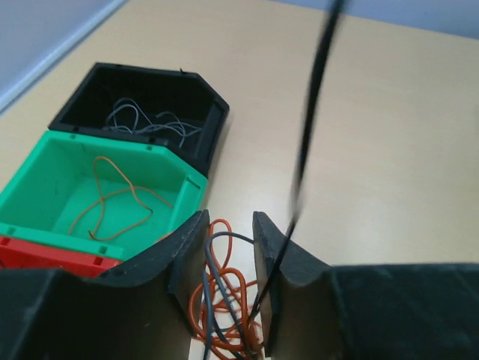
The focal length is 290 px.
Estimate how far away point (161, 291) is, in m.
0.06
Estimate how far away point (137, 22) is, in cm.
57.1
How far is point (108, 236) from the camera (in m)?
0.33
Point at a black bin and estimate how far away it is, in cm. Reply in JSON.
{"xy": [168, 97], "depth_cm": 39.9}
